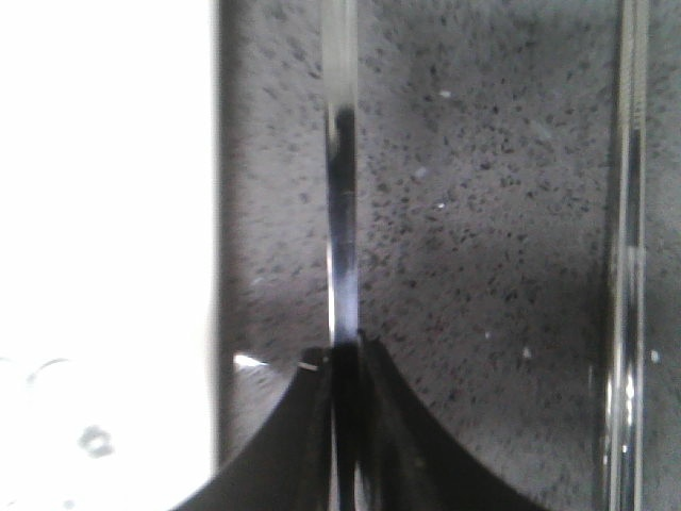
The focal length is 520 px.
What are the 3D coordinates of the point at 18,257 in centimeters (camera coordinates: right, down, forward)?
(-10.0, 0.4, 16.5)

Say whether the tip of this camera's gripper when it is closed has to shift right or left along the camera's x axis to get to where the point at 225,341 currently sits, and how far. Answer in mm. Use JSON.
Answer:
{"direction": "left", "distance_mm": 39}

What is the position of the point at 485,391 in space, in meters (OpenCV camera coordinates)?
(0.047, 0.046, 0.165)

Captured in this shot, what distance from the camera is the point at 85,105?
161 millimetres

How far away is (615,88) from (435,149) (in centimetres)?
5.6

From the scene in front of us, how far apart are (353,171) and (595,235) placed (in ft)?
0.291

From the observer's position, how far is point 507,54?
159mm

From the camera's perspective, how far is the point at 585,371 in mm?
164

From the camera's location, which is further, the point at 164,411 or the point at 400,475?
the point at 164,411

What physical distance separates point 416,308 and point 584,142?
0.235ft

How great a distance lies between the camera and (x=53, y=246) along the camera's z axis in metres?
0.165

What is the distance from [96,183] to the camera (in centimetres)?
16.3

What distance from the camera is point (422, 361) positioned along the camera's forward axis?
165 mm

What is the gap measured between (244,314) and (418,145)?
76 millimetres

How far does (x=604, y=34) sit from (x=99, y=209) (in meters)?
0.162

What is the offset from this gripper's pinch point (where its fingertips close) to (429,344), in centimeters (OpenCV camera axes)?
(2.6, 0.0, 4.9)

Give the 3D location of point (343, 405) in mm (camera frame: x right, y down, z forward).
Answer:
(1, 34, 110)

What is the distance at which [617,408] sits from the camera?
0.538 ft

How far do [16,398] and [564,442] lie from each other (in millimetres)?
174

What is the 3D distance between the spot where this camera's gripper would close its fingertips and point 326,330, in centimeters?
5.0

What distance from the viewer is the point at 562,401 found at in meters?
0.165

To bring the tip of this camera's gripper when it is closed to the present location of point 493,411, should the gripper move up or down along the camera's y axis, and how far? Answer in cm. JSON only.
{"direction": "down", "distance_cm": 2.1}

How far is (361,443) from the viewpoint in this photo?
10.2 centimetres

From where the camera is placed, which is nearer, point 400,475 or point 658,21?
point 400,475
